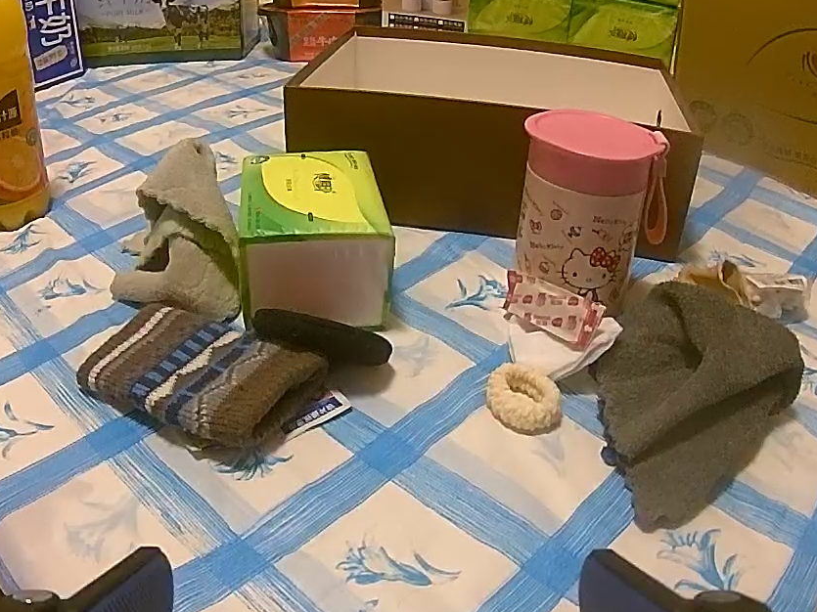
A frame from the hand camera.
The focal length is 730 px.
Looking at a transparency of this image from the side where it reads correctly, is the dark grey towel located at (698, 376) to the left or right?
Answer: right
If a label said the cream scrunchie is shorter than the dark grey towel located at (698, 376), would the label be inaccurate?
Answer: no
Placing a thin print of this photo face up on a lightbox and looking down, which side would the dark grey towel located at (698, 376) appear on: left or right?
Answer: right
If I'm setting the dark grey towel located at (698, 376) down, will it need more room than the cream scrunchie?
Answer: yes
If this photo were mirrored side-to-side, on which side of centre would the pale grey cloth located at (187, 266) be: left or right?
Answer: right
